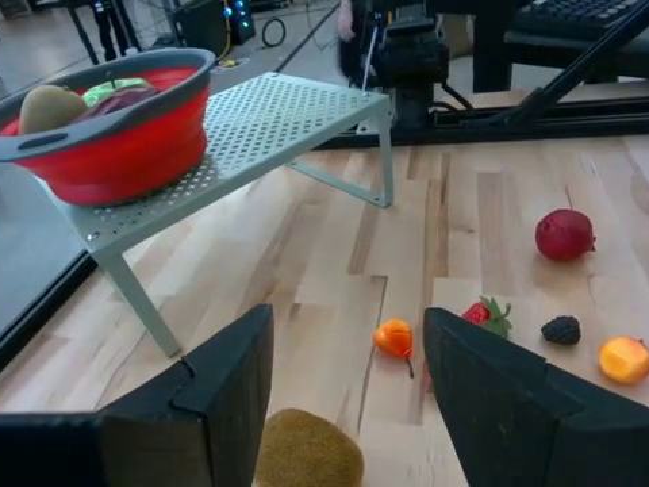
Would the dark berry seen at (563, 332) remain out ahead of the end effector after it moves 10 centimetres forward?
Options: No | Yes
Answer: Yes
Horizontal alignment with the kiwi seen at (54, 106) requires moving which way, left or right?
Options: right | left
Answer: left
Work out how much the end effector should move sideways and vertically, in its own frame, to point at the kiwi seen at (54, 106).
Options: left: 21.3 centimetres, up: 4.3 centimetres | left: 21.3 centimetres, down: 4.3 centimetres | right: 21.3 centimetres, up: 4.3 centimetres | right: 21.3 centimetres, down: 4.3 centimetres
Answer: left: 21.3 centimetres, up: 4.3 centimetres
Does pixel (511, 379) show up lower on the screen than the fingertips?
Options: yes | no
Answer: yes
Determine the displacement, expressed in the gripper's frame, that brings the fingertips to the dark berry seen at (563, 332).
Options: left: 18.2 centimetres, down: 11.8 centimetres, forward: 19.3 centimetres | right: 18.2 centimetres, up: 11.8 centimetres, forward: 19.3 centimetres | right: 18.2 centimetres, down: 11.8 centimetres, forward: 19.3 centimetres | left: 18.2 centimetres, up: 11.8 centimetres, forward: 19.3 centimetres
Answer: right: 18.2 centimetres, down: 11.8 centimetres, forward: 19.3 centimetres
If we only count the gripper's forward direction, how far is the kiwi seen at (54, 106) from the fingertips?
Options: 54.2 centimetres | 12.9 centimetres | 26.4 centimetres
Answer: 26.4 centimetres
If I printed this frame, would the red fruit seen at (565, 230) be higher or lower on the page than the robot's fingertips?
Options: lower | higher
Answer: higher
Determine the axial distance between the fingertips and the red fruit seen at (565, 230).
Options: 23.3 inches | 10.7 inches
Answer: 10.7 inches
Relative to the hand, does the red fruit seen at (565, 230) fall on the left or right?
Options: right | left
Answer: right
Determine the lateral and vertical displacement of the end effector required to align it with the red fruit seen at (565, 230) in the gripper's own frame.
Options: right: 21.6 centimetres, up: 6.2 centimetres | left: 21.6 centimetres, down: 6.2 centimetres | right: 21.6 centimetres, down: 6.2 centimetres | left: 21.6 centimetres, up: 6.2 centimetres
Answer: right: 21.6 centimetres, down: 6.2 centimetres
